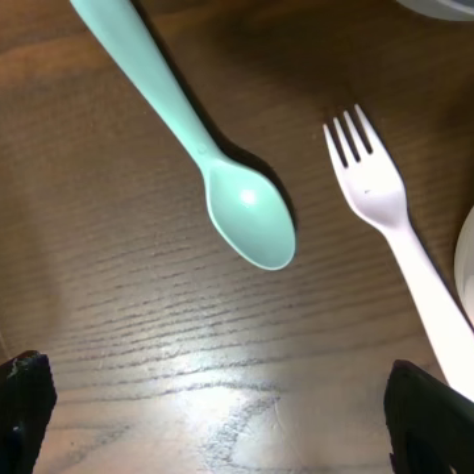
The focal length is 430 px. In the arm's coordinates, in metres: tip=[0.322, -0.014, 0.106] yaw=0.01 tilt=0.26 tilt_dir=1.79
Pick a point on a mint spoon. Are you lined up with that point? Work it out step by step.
Mint spoon: at (248, 210)
Spot straight below the gripper: (227, 264)
Gap right in the picture ≈ 0.009 m
Gap up in the picture ≈ 0.028 m
Picture right, in the arm's axes = (cos(yaw), sin(yaw)) = (cos(0.01), sin(0.01)) = (1.000, 0.010)
Picture up, in the arm's axes = (-sin(yaw), cos(yaw)) = (-0.010, 1.000)
Move = gap right × picture right + gap up × picture up = 0.009 × (1.000, 0.010) + 0.028 × (-0.010, 1.000) = (0.009, 0.028) m
Goal = tip + move = (0.322, -0.014) + (0.009, 0.028) = (0.331, 0.014) m
Distance to move = √(0.009² + 0.028²) = 0.029 m
Lined up (within 0.02 m)? 0.029 ≥ 0.02, so no
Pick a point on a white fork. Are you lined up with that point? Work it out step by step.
White fork: at (368, 175)
Spot straight below the gripper: (227, 264)
Gap right in the picture ≈ 0.063 m
Gap up in the picture ≈ 0.044 m
Picture right, in the arm's axes = (cos(yaw), sin(yaw)) = (cos(0.01), sin(0.01)) = (1.000, 0.010)
Picture up, in the arm's axes = (-sin(yaw), cos(yaw)) = (-0.010, 1.000)
Move = gap right × picture right + gap up × picture up = 0.063 × (1.000, 0.010) + 0.044 × (-0.010, 1.000) = (0.063, 0.045) m
Goal = tip + move = (0.322, -0.014) + (0.063, 0.045) = (0.385, 0.031) m
Distance to move = √(0.063² + 0.045²) = 0.077 m
Lined up (within 0.02 m)? 0.077 ≥ 0.02, so no
